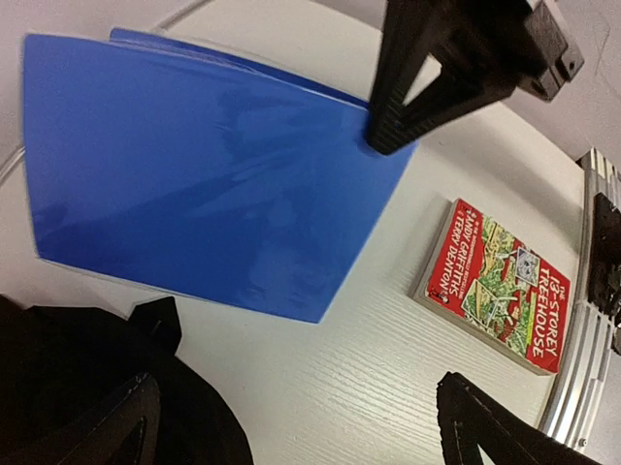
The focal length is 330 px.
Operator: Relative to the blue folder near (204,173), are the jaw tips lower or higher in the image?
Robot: Lower
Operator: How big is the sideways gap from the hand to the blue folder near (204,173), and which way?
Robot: Left 51 mm
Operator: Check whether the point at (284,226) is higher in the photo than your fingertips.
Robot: Yes
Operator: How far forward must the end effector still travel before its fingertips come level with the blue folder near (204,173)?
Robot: 96 mm
